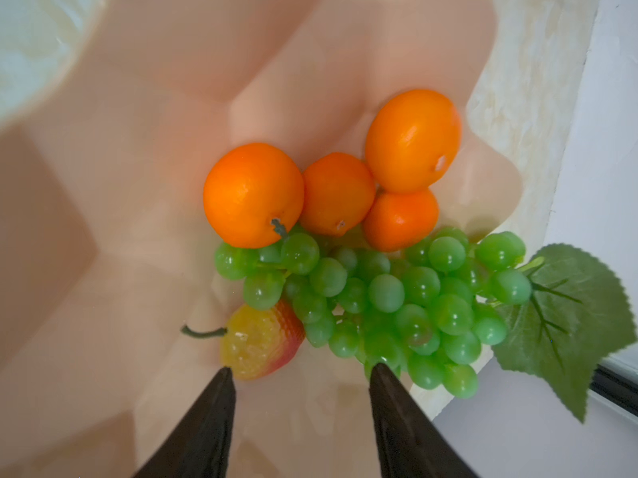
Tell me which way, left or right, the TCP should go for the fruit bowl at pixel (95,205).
Should be left.
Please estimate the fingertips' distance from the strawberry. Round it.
It's 0.04 metres.
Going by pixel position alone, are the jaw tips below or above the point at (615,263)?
In the picture, the jaw tips are below the point at (615,263).
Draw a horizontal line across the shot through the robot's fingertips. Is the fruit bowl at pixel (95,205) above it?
Yes.
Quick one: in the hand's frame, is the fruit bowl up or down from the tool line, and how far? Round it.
You need 0.06 metres up.
